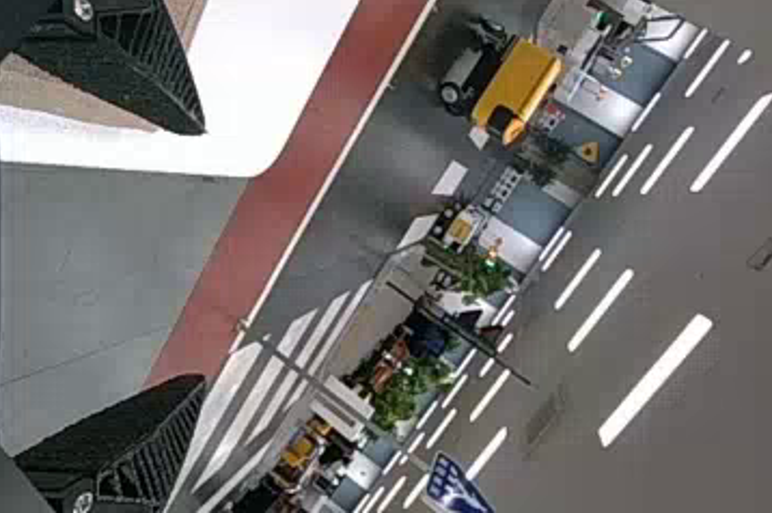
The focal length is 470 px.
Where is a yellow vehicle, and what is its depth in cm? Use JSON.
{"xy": [503, 76], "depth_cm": 369.1}
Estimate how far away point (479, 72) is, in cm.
383.0
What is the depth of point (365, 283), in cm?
615.5
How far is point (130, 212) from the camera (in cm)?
163.3
